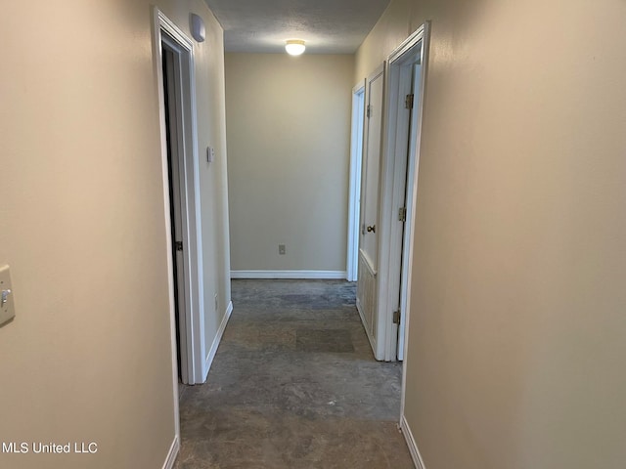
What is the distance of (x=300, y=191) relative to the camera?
4785 millimetres

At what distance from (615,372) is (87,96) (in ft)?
4.62

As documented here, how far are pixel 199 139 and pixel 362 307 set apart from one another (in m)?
2.07

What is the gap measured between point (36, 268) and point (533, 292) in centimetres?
117

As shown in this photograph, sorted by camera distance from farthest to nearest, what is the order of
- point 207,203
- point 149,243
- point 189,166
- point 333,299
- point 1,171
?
point 333,299 > point 207,203 > point 189,166 > point 149,243 > point 1,171

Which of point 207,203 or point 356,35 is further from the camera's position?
point 356,35

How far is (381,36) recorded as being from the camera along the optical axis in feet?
9.95

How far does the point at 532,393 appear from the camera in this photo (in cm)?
105

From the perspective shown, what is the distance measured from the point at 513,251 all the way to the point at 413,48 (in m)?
1.51

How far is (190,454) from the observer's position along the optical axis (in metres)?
2.15

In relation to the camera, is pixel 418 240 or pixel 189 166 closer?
pixel 418 240

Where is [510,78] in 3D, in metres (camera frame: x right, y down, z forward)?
(0.54, -0.42, 1.17)

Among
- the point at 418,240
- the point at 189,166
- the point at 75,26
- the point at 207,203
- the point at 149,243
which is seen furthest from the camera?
the point at 207,203

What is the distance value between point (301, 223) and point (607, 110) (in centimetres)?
412

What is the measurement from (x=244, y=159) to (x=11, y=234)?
3.90 m

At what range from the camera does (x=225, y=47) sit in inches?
166

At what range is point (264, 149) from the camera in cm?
468

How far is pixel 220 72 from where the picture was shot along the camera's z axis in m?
3.37

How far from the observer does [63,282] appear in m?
1.09

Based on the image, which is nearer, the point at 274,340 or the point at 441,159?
the point at 441,159

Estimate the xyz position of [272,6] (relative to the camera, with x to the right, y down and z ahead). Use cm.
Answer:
(-27, -151, 284)

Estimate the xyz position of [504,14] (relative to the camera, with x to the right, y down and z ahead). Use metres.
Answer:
(0.54, -0.62, 1.21)

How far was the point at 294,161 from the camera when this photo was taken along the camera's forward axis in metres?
4.71
